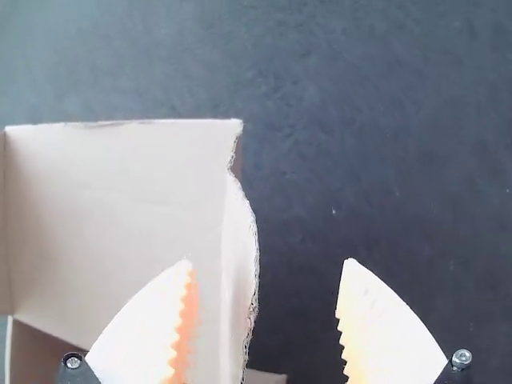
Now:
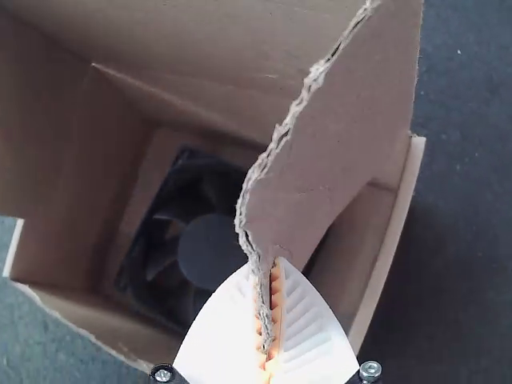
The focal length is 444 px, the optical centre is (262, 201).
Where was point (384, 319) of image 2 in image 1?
out of view
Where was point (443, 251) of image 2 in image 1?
out of view
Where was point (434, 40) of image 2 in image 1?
[308, 204]
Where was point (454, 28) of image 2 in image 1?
[329, 184]
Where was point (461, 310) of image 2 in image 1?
out of view
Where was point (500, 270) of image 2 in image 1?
out of view
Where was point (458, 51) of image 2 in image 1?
[334, 211]
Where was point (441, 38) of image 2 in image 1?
[315, 200]
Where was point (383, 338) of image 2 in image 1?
out of view
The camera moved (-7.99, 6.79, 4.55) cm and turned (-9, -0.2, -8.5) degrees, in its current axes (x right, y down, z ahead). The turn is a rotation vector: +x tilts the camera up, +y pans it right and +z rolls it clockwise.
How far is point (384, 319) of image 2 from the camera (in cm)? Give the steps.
Match in image 1: out of view, so can't triangulate
Estimated depth ≈ 23.5 cm
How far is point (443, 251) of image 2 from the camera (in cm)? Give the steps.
Match in image 1: out of view, so can't triangulate
Estimated depth ≈ 23.4 cm
